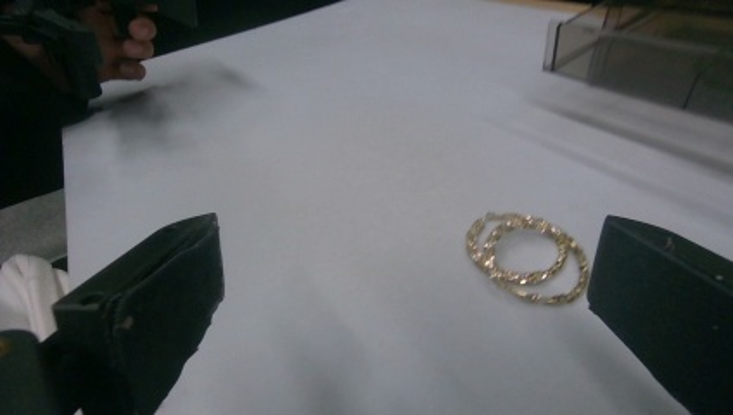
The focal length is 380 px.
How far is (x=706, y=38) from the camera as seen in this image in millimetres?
216

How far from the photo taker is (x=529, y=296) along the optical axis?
15.7 centimetres

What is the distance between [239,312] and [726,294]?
16.3 cm

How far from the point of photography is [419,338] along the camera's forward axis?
0.493ft

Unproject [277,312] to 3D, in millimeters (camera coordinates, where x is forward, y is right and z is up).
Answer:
(169, -40, -47)

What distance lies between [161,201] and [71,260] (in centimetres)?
5.8

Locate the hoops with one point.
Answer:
[526,258]

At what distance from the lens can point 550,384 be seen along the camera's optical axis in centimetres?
13.0

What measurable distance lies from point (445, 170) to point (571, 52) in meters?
0.099

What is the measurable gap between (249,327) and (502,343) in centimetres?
10.5

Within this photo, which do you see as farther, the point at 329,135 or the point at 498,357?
the point at 329,135

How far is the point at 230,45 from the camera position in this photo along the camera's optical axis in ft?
1.596

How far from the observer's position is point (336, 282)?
176 millimetres

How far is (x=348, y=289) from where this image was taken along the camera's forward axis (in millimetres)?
173

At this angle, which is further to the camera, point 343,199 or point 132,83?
point 132,83

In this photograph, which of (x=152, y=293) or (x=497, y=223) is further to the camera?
(x=497, y=223)

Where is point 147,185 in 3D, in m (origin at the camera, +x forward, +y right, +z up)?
(0.260, -0.151, 0.015)

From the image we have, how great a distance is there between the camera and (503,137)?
0.248 meters
